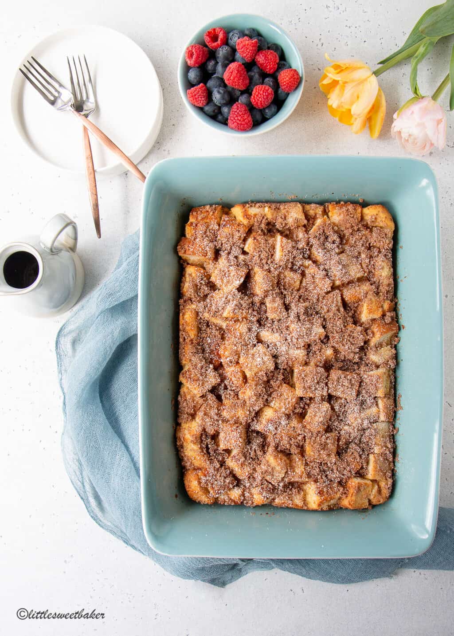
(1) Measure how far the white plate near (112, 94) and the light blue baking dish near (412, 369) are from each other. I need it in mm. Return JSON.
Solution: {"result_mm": 417}
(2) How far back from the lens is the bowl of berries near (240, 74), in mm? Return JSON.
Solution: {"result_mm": 636}
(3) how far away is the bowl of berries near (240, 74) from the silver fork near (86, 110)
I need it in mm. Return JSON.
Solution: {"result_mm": 171}
